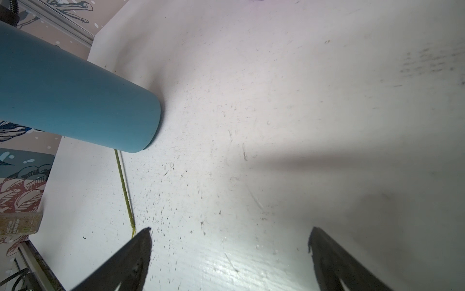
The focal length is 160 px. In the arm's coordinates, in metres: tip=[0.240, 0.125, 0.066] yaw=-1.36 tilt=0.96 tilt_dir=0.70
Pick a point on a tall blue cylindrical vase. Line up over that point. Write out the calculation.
Tall blue cylindrical vase: at (62, 96)
Spot straight below the gripper: (266, 226)
Gap right in the picture ≈ -0.164 m
Gap up in the picture ≈ 0.115 m
Picture right, in the arm's axes = (cos(yaw), sin(yaw)) = (cos(-1.36), sin(-1.36)) = (0.209, -0.978)
Picture up, in the arm's axes = (-sin(yaw), cos(yaw)) = (0.978, 0.209)
Move = gap right * picture right + gap up * picture up = -0.164 * (0.209, -0.978) + 0.115 * (0.978, 0.209) = (0.078, 0.184) m
Goal = tip + move = (0.240, 0.125) + (0.078, 0.184) = (0.318, 0.309) m
Length of the move = sqrt(0.078^2 + 0.184^2) = 0.200 m
Lined up to begin with (within 0.02 m)? 0.200 >= 0.02, so no
